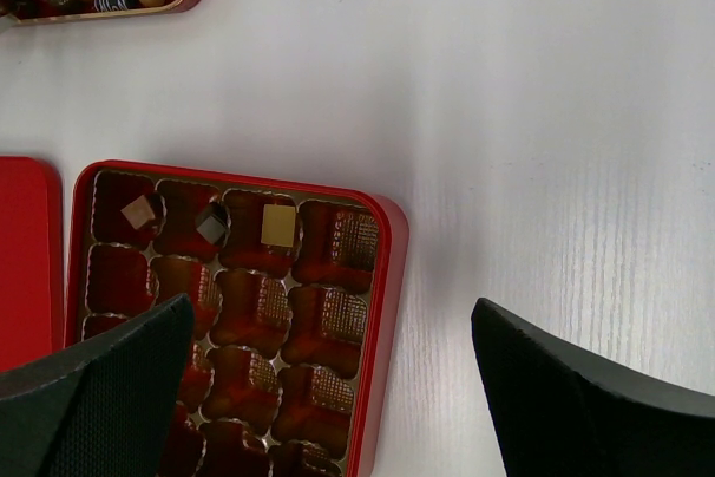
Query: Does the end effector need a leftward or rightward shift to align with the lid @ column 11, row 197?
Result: Relative to the end effector, the lid @ column 11, row 197 falls on the left.
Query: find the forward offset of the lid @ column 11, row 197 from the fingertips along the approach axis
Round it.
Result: Along the tool axis, the lid @ column 11, row 197 sits beyond the tool tip by 6 in.
